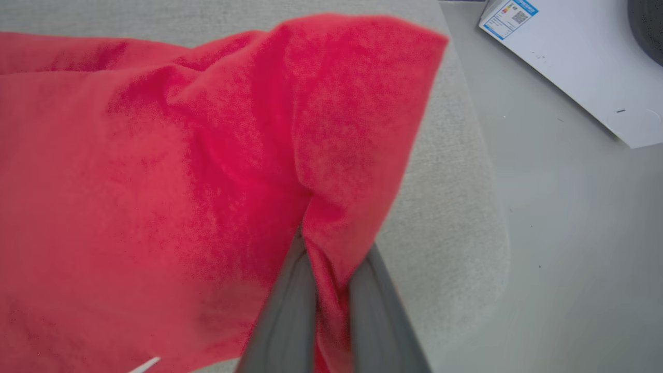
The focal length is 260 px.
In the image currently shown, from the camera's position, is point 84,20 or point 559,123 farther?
point 559,123

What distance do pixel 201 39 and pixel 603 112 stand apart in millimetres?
1009

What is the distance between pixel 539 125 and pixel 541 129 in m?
0.01

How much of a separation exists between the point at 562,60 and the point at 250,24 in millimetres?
847

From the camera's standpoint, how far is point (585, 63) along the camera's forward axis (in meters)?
0.61

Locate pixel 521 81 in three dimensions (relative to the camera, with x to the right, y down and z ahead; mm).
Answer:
(531, -284, 682)

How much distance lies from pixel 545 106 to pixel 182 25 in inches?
34.75

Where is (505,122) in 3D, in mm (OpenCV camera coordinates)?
(461, -161, 652)

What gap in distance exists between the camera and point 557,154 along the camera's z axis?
0.67 metres

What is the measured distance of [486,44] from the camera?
70.9 centimetres

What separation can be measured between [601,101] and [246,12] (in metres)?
0.95

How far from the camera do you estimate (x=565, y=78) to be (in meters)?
0.67

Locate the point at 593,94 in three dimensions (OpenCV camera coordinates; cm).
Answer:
(72.8, -24.6, 65.7)

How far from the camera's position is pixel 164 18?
150 mm

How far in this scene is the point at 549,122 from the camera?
2.226ft

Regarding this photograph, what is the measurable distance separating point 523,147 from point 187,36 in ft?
2.54

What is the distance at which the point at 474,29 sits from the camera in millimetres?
715

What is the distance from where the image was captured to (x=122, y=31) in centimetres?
14.2

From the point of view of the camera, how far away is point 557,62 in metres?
0.65
